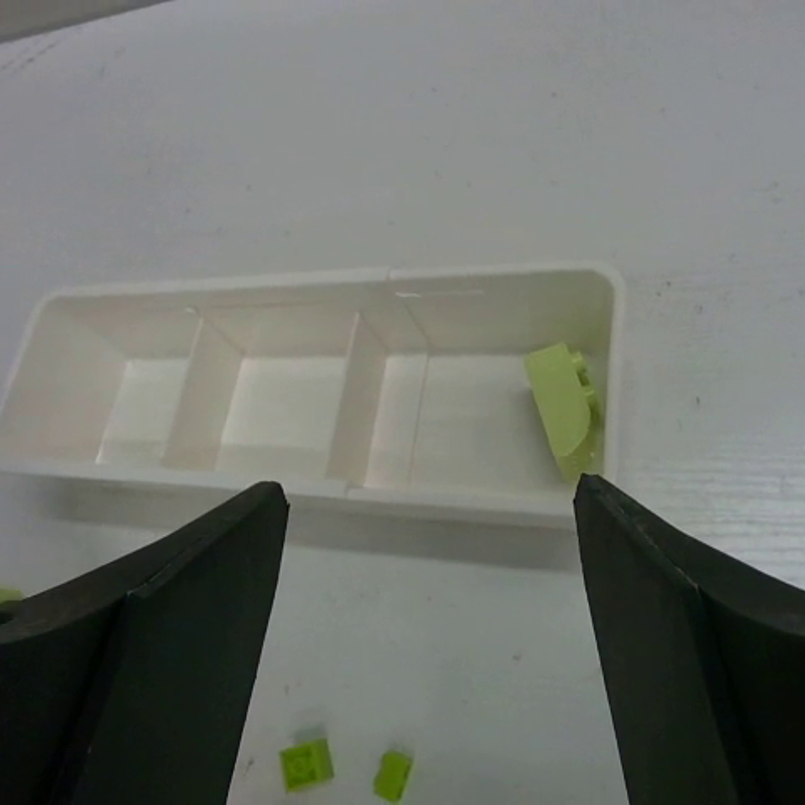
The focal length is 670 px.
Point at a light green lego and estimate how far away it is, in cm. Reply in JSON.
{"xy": [306, 762], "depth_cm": 26.5}
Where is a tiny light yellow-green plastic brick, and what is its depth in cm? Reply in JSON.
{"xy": [394, 767], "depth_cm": 26.0}
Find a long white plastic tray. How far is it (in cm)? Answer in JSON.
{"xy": [369, 389], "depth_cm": 31.3}
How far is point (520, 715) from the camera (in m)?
0.258
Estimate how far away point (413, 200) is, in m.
0.369
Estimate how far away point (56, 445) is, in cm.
34.3
